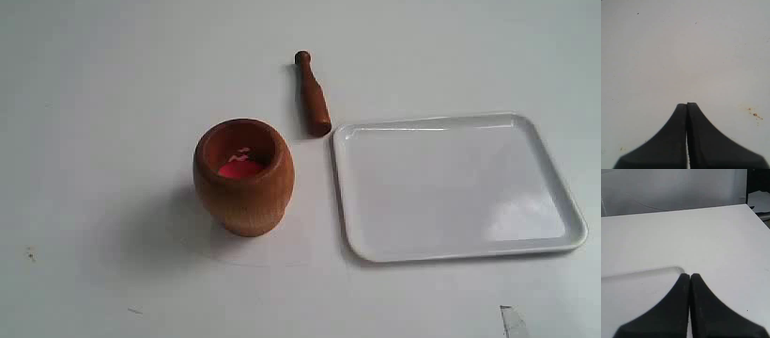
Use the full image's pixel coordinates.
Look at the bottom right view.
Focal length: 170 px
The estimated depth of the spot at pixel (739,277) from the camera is 377 mm.
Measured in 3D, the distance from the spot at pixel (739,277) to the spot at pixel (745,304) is 69 mm.
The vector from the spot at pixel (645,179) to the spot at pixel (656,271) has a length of 470 mm.
